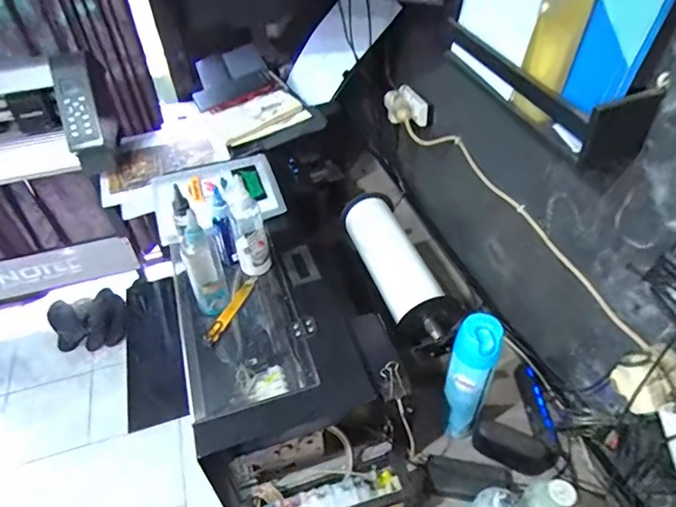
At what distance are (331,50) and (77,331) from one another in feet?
4.951

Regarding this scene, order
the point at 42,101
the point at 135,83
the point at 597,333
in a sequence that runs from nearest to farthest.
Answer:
the point at 597,333, the point at 42,101, the point at 135,83

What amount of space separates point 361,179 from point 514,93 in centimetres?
67.7

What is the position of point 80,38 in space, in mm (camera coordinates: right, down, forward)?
(-781, -653, 1479)

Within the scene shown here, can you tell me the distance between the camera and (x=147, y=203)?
132.6 cm

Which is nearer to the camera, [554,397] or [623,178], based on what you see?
[623,178]

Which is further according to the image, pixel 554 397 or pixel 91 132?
pixel 91 132

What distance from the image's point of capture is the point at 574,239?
873mm

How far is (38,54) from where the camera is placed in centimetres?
140.4

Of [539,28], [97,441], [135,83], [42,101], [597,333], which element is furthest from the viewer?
[135,83]

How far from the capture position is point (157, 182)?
3.206ft

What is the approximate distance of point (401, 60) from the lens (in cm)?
133.8

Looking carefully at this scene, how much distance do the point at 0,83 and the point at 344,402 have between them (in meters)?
1.242

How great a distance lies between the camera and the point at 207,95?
142.2 centimetres

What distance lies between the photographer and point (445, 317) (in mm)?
879

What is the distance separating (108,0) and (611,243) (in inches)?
51.72

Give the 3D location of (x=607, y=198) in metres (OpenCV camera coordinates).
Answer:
(0.431, -0.088, 0.781)

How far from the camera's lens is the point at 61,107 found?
129.4cm

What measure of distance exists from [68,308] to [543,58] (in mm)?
2048

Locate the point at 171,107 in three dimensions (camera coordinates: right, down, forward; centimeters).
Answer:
(-54.2, -47.5, 159.2)

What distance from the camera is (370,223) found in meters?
1.038

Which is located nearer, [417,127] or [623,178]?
[623,178]

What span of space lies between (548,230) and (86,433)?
1624 millimetres
